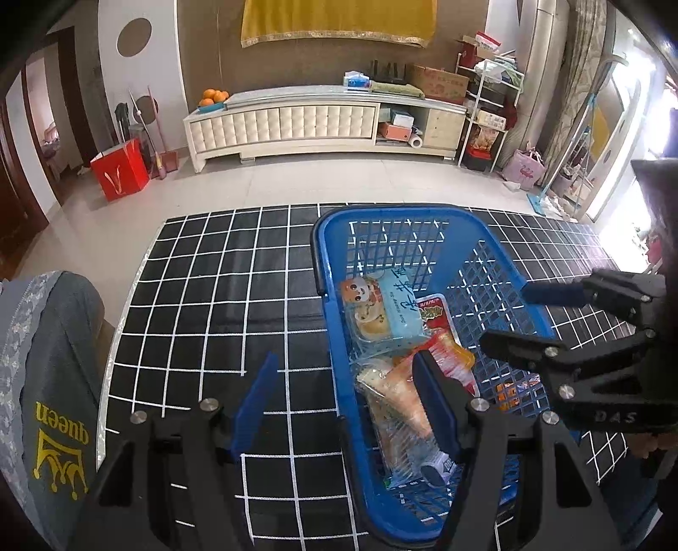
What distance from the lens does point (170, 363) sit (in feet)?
0.84

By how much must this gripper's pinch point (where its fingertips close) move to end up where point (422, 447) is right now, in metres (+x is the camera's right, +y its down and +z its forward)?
(0.070, 0.109, 0.057)

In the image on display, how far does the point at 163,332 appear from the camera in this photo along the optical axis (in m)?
0.28

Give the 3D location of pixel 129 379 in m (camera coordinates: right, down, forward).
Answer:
(-0.274, 0.122, 0.232)

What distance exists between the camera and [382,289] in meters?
0.25

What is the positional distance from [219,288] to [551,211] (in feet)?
6.58

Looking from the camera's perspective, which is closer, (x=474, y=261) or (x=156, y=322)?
(x=474, y=261)

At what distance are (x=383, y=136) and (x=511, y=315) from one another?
1551 mm

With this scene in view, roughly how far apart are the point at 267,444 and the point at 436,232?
28.3 centimetres

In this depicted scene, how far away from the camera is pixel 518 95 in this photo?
104.6cm

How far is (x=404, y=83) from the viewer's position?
50.45 inches

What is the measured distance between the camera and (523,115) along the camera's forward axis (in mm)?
1178

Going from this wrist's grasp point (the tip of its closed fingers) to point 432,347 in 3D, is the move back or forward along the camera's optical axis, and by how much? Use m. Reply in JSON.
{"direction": "forward", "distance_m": 0.088}

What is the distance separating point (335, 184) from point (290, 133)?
0.44m

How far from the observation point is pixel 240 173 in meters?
1.33

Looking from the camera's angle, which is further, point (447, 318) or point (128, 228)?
point (128, 228)

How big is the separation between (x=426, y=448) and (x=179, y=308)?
336mm

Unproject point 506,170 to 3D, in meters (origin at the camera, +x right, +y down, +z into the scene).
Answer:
(1.183, -0.824, 1.484)

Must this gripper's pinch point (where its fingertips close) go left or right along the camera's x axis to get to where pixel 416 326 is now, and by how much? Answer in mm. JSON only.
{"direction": "right", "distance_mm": 66}

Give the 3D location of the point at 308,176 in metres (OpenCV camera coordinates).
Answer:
(-0.185, -0.580, 1.310)

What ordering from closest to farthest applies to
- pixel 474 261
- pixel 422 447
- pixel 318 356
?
pixel 422 447 < pixel 474 261 < pixel 318 356

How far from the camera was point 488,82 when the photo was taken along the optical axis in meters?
1.05

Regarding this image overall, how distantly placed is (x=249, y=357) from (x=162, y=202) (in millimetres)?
1415

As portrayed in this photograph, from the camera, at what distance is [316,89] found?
1.20m

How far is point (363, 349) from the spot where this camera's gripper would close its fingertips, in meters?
0.10

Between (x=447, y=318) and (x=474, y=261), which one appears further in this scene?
(x=447, y=318)

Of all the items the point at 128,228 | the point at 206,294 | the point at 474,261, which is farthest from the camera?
the point at 128,228
